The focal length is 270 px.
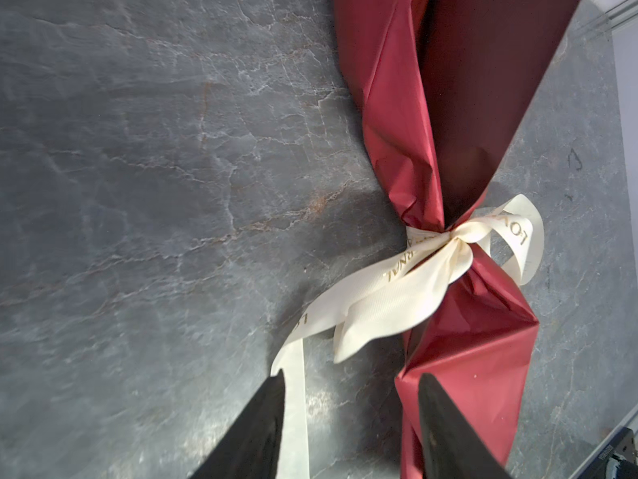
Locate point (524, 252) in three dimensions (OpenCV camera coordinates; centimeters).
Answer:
(14.7, 0.9, 18.2)

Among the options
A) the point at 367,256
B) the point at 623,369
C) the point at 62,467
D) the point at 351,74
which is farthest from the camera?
the point at 623,369

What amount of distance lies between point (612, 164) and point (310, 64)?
2.013 ft

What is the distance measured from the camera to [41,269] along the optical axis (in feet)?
0.487

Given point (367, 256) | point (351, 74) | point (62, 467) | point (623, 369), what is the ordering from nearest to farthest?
point (62, 467), point (351, 74), point (367, 256), point (623, 369)

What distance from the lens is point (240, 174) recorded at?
0.616ft

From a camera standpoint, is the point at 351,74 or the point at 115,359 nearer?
the point at 115,359

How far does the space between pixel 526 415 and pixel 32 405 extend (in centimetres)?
43.0

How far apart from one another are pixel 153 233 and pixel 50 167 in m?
0.053

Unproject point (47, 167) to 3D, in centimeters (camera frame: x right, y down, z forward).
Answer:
(-13.5, -3.4, 15.1)

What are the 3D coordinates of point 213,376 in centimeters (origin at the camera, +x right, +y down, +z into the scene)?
(-6.3, 7.8, 17.5)

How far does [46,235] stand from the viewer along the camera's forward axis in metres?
0.150

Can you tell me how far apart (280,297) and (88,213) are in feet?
0.373

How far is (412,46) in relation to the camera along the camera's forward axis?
156 mm

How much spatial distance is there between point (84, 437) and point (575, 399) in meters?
0.536

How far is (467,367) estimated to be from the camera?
0.172 metres

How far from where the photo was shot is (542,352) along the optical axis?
32.5 centimetres

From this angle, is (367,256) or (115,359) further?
(367,256)

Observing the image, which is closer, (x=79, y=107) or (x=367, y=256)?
(x=79, y=107)

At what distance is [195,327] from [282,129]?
136 millimetres

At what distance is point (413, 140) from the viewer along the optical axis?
175 millimetres

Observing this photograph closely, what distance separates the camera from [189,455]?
0.551 feet

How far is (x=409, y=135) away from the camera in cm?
17.5
